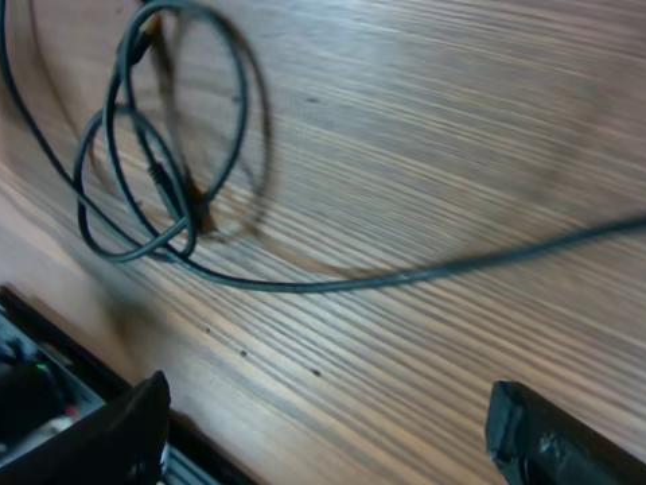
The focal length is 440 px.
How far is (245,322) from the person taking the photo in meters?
0.285

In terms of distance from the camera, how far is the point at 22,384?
0.378 metres

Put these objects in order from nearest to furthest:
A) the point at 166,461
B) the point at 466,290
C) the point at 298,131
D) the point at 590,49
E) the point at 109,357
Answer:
the point at 590,49 → the point at 466,290 → the point at 298,131 → the point at 166,461 → the point at 109,357

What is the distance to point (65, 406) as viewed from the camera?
396 mm

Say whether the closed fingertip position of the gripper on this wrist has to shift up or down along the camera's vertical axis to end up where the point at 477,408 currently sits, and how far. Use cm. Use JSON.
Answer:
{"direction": "down", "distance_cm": 4.7}

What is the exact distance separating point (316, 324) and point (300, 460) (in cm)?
11.1

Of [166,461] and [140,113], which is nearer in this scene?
[140,113]

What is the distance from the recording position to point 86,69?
29.8cm

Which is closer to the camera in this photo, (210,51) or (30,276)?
(210,51)

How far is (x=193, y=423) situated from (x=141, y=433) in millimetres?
307

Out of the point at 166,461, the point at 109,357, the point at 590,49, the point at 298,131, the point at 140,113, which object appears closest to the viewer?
the point at 590,49

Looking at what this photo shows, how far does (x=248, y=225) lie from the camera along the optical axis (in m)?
0.258

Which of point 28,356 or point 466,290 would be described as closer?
point 466,290

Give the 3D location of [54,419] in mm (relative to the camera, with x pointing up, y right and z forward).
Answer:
(-157, -238, 392)

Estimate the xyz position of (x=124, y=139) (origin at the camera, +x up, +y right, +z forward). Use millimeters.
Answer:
(70, -134, 297)

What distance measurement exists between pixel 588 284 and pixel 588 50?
0.087m

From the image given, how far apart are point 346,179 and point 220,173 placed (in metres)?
0.084

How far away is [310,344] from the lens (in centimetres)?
25.9

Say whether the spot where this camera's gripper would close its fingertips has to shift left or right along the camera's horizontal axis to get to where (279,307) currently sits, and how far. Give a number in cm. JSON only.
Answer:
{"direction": "left", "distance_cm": 2.8}

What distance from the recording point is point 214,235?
276mm

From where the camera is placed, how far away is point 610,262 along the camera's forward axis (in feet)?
0.530

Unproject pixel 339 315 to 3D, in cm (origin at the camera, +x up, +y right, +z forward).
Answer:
(-4.0, 1.0, 24.0)

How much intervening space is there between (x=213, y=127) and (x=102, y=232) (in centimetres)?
15.7

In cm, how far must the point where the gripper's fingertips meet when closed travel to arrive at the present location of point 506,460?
3.8

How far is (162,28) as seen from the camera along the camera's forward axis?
0.819 ft

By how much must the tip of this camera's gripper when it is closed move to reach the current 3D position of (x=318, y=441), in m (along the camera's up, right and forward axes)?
(-0.093, -0.005, 0.186)
